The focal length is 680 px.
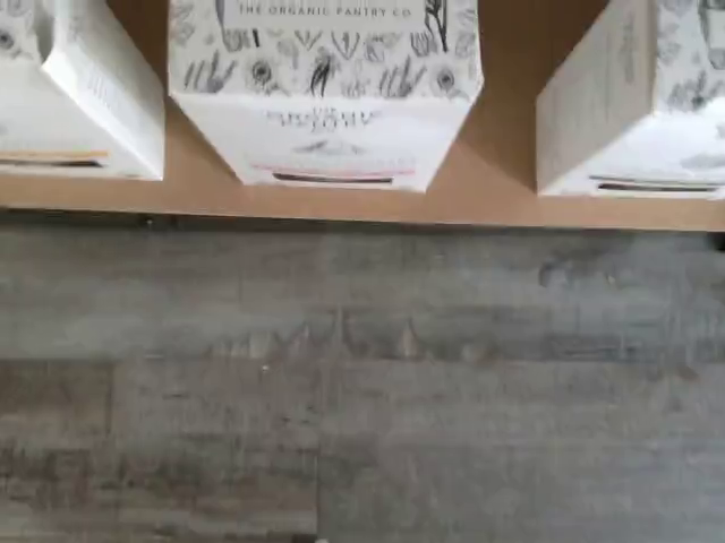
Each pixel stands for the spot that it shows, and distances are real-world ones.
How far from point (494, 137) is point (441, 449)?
226 mm

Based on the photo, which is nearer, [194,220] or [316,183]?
[316,183]

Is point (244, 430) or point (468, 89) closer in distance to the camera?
point (468, 89)

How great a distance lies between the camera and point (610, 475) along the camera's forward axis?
0.505m

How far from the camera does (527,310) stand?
0.515 m

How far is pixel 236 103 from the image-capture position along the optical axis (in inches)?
10.65

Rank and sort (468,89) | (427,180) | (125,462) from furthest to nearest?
(125,462)
(427,180)
(468,89)

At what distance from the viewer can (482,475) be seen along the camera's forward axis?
19.72 inches

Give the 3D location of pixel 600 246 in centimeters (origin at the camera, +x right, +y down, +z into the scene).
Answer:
(17.4, -2.9, 52.2)

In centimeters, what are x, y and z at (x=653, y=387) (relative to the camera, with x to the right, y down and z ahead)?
(20.9, 7.7, 51.2)

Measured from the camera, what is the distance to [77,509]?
48.9 cm

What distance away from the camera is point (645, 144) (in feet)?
1.024

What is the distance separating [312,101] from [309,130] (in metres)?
0.035

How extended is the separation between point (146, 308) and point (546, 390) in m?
0.302

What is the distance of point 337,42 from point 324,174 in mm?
132

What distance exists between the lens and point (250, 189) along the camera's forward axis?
44.5cm

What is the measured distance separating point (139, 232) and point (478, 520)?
0.326m

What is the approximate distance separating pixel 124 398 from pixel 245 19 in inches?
12.83

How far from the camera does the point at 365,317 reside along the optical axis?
20.07 inches

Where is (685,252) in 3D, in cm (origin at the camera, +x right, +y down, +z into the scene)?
(23.9, -2.4, 52.3)

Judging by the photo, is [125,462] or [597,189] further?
[125,462]

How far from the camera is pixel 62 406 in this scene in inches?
19.51

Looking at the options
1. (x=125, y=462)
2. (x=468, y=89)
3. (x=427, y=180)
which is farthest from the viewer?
(x=125, y=462)
